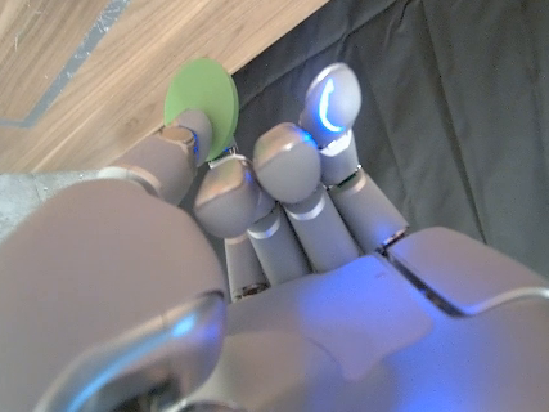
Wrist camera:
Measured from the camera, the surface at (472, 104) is 17.8 in away.
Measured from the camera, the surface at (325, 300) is 2.9 in away.
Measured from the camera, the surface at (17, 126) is 19.3 in away.
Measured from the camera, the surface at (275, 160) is 3.1 in away.
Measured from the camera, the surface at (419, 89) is 18.9 in away.
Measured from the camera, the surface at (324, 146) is 3.5 in away.
